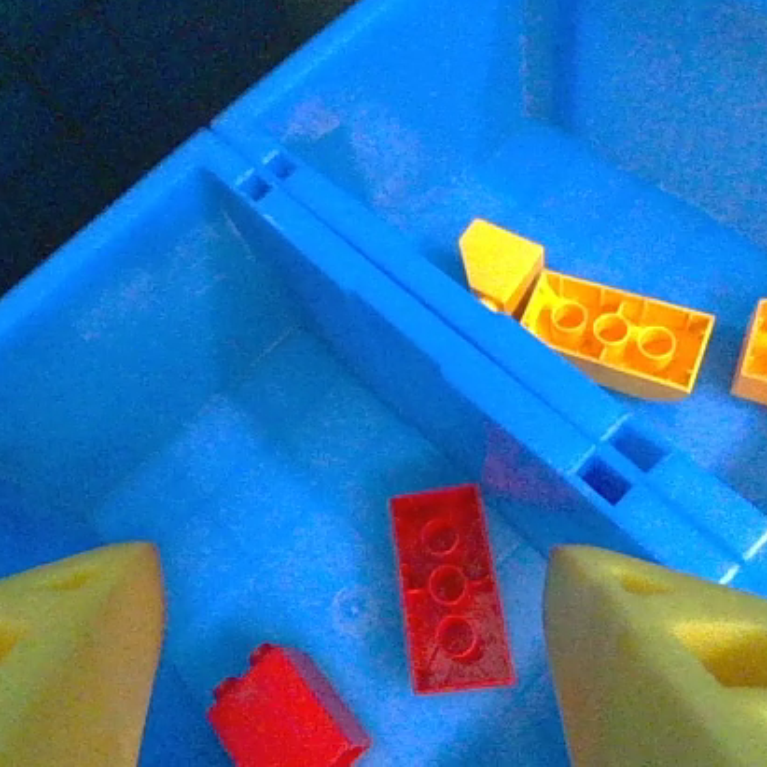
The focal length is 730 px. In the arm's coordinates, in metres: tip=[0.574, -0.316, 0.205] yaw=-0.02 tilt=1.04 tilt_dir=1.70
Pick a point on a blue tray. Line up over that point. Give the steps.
Blue tray: pixel (706, 124)
Going straight down, the gripper lands at: (475, 691)
Offset right in the image ≈ 0.104 m
Offset up in the image ≈ 0.184 m
Image right, in the arm's axes = (cos(yaw), sin(yaw)) = (cos(-0.02), sin(-0.02)) = (1.000, -0.020)
Image up, in the arm's axes = (-sin(yaw), cos(yaw)) = (0.020, 1.000)
Move = offset right × image right + offset up × image up = 0.104 × (1.000, -0.020) + 0.184 × (0.020, 1.000) = (0.108, 0.182) m
Goal = tip + move = (0.574, -0.316) + (0.108, 0.182) = (0.682, -0.134) m
Length of the move = √(0.108² + 0.182²) = 0.212 m
Lined up to begin with (within 0.02 m)? 0.212 ≥ 0.02, so no
